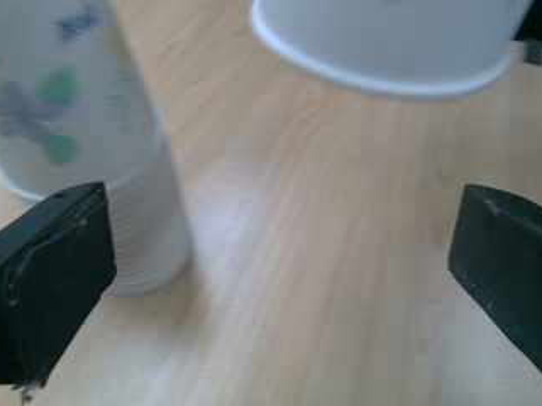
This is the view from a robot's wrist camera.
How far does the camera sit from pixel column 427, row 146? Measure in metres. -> 0.306 metres.
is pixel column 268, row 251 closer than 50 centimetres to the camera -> Yes.
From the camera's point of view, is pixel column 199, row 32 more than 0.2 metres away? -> Yes.
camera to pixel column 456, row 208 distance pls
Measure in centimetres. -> 26.9 centimetres.
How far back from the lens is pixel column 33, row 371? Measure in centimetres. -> 6.3 centimetres.
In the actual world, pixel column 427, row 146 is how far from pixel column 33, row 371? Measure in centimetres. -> 30.6 centimetres.
